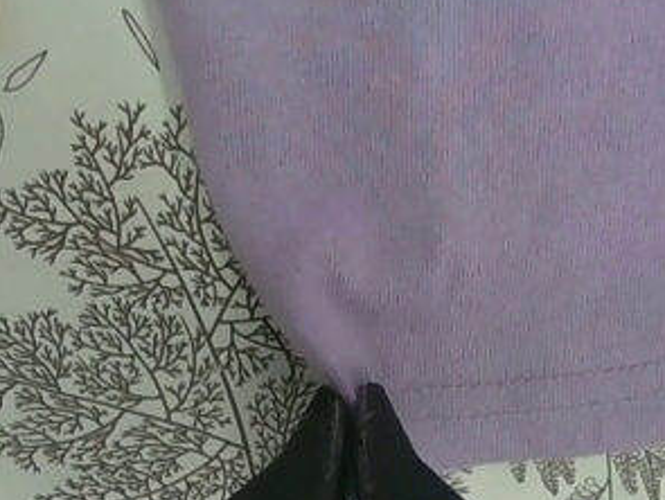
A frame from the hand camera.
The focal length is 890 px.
The depth of the spot at 566,354 exceeds that of the spot at 170,127 by 2.0 centimetres.
Between the spot at 488,483 and the spot at 364,271, the object deeper in the scene is the spot at 488,483.
From where the picture was taken, the t-shirt seen at 607,52 is about 12.9 centimetres away.
The depth at the spot at 55,469 is 15.6 centimetres.
Relative to the camera, the spot at 634,347 sits at a depth of 15.1 centimetres.
